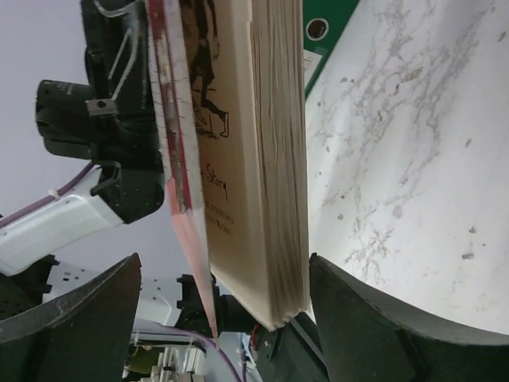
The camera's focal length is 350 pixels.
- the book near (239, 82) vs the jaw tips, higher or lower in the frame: higher
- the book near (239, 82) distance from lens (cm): 12
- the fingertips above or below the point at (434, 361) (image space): above
